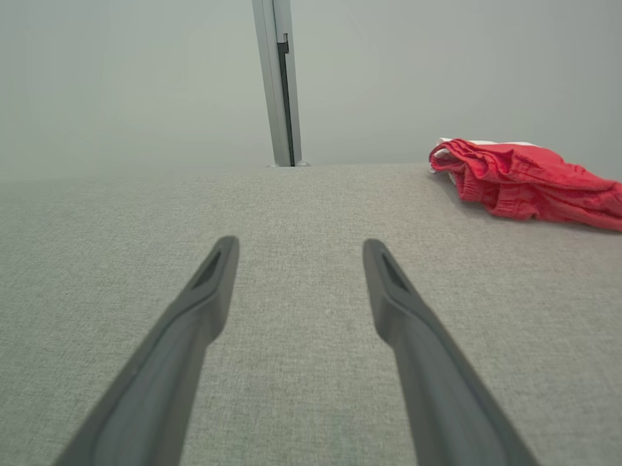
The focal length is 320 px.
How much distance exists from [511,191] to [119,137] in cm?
78.0

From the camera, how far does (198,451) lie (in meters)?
0.149

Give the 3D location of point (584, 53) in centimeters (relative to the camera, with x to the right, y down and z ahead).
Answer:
(48.3, -31.8, 54.1)

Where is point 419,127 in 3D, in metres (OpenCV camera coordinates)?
(0.219, -0.216, 0.642)

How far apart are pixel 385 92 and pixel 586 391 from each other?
22.65 inches

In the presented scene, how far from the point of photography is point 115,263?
25.8cm

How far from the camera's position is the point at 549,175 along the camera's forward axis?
244 millimetres

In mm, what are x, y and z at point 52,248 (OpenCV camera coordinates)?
(-242, 14, 283)

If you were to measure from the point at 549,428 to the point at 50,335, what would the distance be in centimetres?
29.5

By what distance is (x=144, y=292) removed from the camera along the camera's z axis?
229mm

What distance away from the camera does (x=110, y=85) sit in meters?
0.642

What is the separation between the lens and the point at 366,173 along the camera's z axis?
0.390 m

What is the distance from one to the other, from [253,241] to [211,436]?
0.491ft

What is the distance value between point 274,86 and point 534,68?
48.0 cm

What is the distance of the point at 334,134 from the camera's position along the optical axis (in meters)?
0.671

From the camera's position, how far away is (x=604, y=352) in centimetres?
17.2

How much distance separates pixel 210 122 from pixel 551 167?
613mm

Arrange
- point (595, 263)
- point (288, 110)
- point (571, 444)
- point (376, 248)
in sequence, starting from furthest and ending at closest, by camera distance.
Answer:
point (288, 110) → point (595, 263) → point (571, 444) → point (376, 248)

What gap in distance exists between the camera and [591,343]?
177mm

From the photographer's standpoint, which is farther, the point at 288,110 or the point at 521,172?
the point at 288,110

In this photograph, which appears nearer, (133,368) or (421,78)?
(133,368)

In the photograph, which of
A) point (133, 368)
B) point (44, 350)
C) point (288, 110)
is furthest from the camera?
point (288, 110)

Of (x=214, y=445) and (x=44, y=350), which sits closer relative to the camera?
(x=214, y=445)
